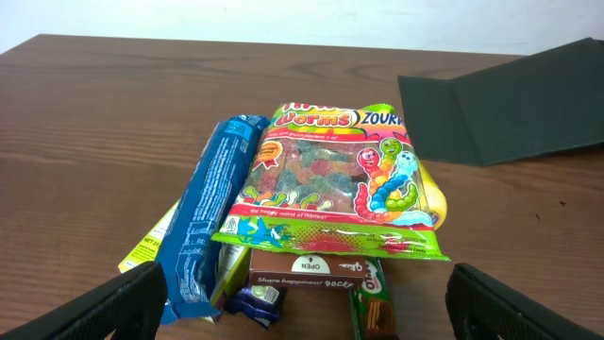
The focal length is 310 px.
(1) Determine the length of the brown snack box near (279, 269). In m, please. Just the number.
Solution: 0.073
